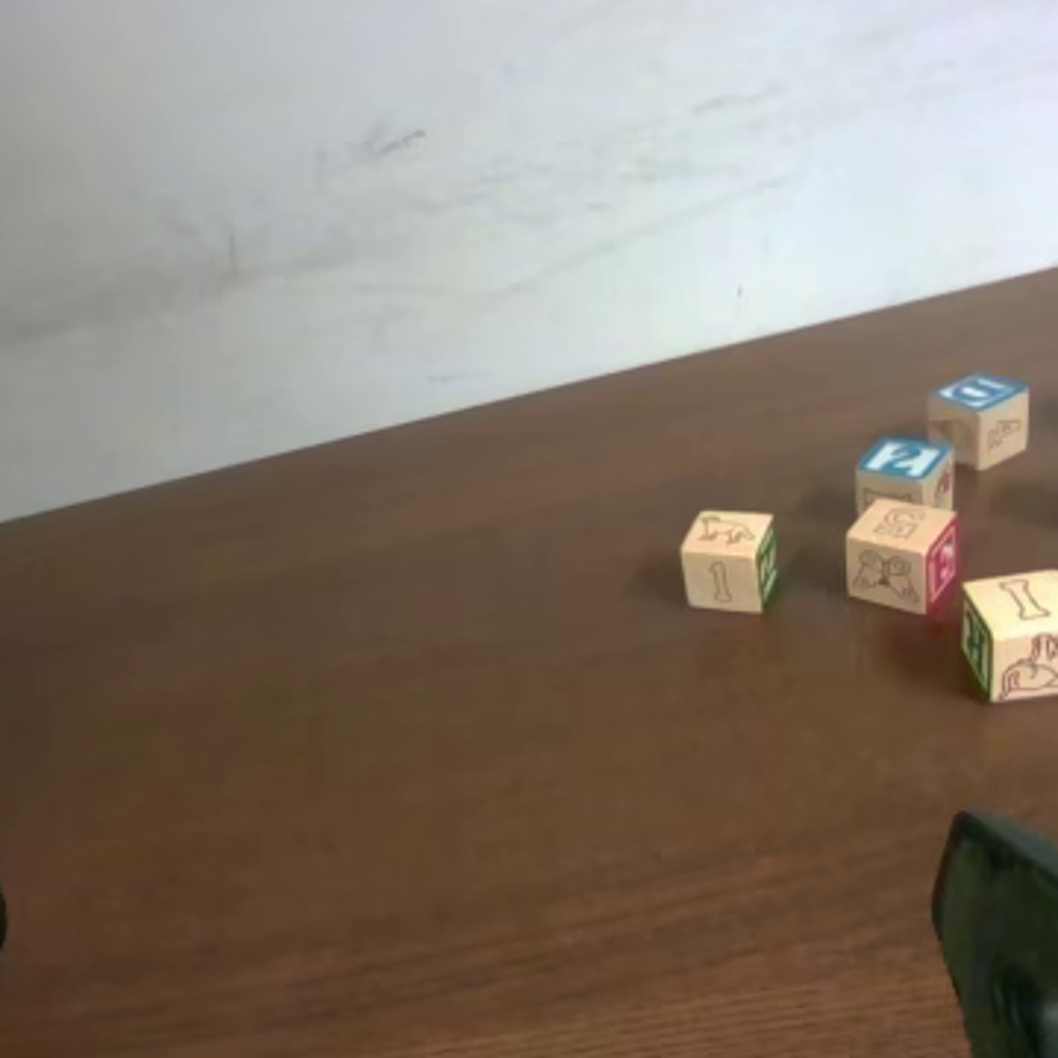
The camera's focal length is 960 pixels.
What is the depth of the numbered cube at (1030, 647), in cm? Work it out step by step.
True span ≈ 4.1 cm
Edges: (1023, 573), (1036, 696)
Apparent span = √((1036 − 1023)² + (696 − 573)²) = 124 px
Depth = focal length × true span ÷ apparent span = 960 × 4.1 ÷ 124 = 31.7 cm
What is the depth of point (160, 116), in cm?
53.6
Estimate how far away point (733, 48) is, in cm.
52.7
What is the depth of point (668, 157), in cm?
55.5
